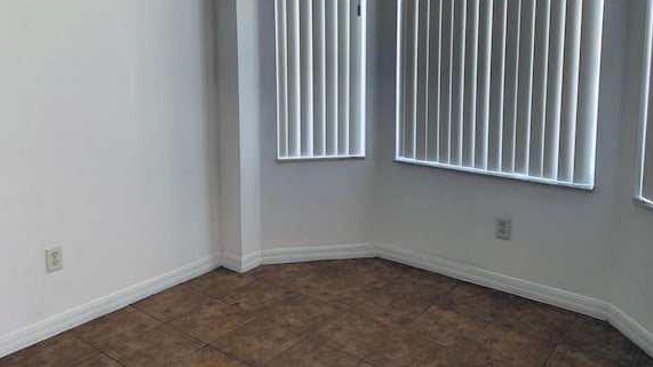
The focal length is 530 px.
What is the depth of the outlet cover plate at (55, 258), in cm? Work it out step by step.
Edges: (53, 247), (53, 272)
Actual size ≈ 10.7 cm
Size in the image = 272 - 247 = 25 px
Distance from the camera = focal length · actual size / size in the image = 530 · 10.7 / 25 = 226.8 cm
